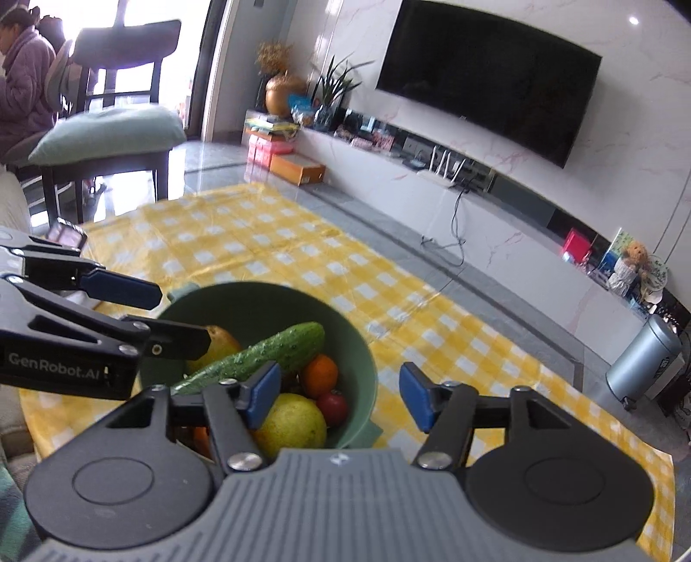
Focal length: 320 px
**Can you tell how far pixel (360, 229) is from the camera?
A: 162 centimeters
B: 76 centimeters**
A

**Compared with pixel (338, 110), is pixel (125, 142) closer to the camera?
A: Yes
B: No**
A

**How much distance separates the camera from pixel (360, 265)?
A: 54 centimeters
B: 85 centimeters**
A

